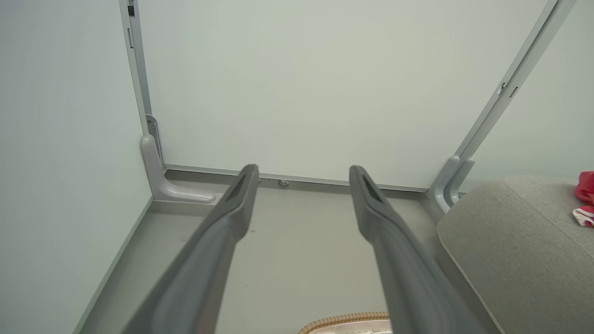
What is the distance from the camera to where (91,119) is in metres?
0.329

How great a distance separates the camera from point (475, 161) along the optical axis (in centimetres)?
80.0

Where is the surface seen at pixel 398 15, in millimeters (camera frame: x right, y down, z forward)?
(235, -337, 513)

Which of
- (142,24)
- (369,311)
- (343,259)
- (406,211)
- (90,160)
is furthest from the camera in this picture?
(406,211)

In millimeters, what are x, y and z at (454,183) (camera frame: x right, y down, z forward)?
(584, 86, 828)

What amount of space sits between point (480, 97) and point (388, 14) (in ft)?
1.305

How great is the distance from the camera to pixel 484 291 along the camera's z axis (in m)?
0.467

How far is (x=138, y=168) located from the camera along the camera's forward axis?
0.492 m

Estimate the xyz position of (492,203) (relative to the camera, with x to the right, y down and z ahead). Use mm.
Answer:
(438, 99, 491)

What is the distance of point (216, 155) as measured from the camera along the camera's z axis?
2.244 ft

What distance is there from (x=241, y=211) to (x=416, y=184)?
890 mm

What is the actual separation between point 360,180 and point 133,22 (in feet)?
1.974

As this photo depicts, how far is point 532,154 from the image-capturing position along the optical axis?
0.804 m

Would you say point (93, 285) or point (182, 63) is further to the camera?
point (182, 63)

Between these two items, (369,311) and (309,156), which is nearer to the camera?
(369,311)

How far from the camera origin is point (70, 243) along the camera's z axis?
1.018 ft

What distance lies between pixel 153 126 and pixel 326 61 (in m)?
0.488

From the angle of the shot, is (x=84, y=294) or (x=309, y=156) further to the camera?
(x=309, y=156)

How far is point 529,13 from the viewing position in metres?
0.532

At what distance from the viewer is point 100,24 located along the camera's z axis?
316 mm

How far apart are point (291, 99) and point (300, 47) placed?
0.431ft

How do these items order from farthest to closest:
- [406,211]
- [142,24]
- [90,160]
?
[406,211] → [142,24] → [90,160]

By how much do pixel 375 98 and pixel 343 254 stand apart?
45.0 centimetres
